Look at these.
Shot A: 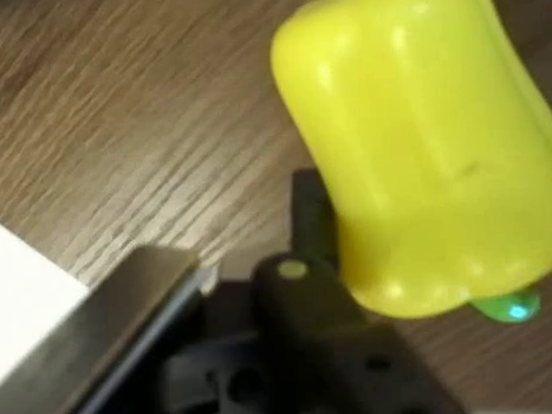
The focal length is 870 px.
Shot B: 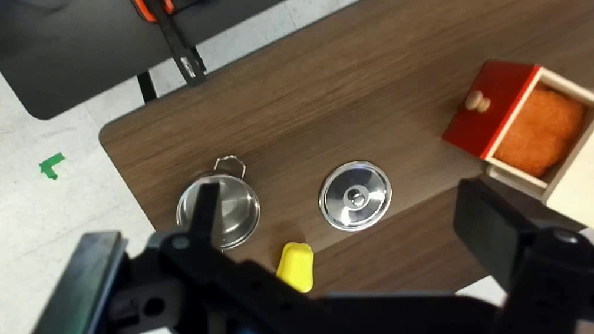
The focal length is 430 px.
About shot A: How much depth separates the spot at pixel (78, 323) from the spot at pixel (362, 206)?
Approximately 1.8 in
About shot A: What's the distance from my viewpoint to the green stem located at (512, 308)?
Approximately 6.5 in
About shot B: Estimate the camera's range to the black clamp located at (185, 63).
Approximately 15.7 in
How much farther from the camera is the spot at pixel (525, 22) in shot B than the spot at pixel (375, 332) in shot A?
18.2 in
